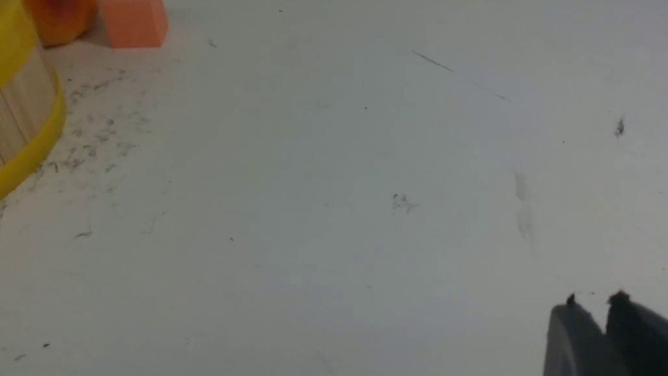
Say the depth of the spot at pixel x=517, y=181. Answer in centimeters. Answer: About 32.0cm.
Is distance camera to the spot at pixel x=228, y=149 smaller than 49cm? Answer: Yep.
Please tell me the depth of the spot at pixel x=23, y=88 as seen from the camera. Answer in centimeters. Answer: It's roughly 33.0cm from the lens.
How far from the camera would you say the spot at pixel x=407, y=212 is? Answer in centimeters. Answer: I'd say 30.7cm.
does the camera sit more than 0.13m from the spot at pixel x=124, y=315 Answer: Yep.
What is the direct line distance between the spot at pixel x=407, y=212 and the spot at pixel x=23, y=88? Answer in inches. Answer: Around 8.6in.
